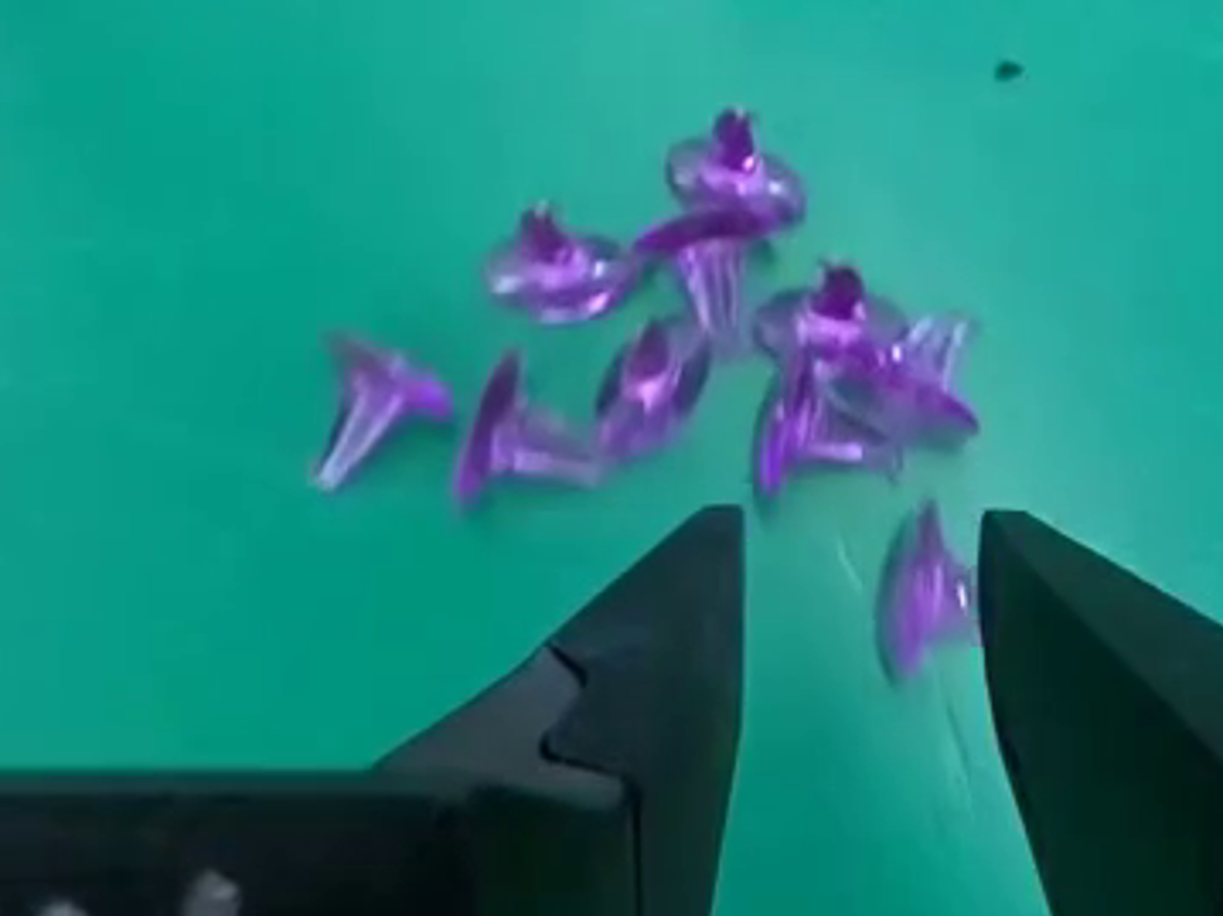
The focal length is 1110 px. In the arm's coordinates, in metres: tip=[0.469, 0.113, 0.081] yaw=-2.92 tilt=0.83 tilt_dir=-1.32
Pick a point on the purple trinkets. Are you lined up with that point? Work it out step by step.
Purple trinkets: at (652, 345)
Where the gripper would land if it went straight down: (844, 675)
Gap right in the picture ≈ -0.030 m
Gap up in the picture ≈ 0.051 m
Picture right, in the arm's axes = (cos(yaw), sin(yaw)) = (cos(-2.92), sin(-2.92)) = (-0.976, -0.220)
Picture up, in the arm's axes = (-sin(yaw), cos(yaw)) = (0.220, -0.976)
Move = gap right × picture right + gap up × picture up = -0.030 × (-0.976, -0.220) + 0.051 × (0.220, -0.976) = (0.040, -0.043) m
Goal = tip + move = (0.469, 0.113) + (0.040, -0.043) = (0.509, 0.070) m
Length of the move = √(0.040² + (-0.043)²) = 0.059 m
Lined up (within 0.02 m)? 0.059 ≥ 0.02, so no
